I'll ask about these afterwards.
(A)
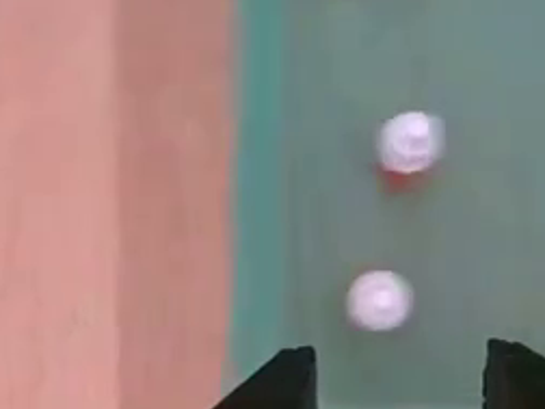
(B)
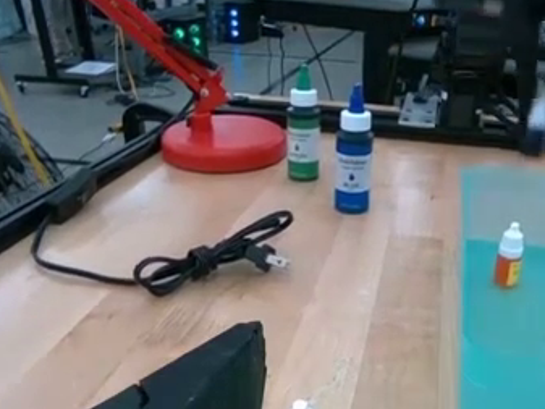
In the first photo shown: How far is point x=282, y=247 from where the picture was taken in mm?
258
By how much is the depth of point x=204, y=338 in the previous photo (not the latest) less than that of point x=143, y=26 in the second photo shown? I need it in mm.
321
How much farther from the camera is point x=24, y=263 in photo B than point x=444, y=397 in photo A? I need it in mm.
217
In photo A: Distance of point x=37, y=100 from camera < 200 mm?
No.
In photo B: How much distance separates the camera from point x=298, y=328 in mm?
365
